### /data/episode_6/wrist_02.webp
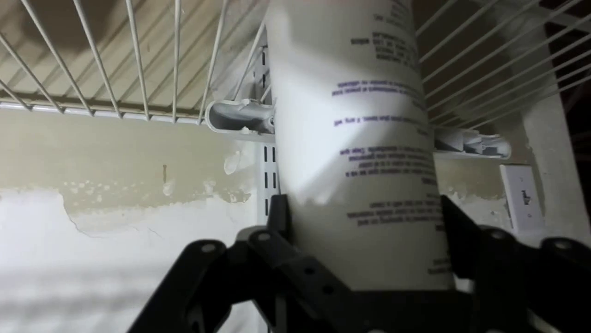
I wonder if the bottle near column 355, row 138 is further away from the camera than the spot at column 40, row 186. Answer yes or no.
No.
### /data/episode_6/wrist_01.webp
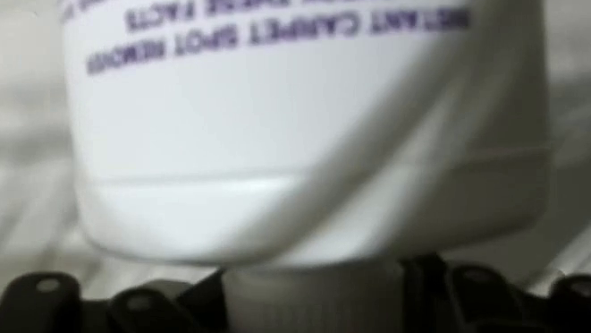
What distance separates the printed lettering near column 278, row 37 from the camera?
10.1 cm.
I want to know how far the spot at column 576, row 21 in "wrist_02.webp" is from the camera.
22.4 cm.
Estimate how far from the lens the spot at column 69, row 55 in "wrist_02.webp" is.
24.1 cm.
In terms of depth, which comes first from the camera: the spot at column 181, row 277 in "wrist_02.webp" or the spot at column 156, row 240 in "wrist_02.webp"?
The spot at column 181, row 277 in "wrist_02.webp".
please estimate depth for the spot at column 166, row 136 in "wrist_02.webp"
38.1 cm.
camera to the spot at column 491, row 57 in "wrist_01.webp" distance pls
11.1 cm.
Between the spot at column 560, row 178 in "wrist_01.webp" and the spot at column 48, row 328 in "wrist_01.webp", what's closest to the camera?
The spot at column 48, row 328 in "wrist_01.webp".
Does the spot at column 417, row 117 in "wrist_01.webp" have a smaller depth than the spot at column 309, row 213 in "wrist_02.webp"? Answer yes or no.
Yes.
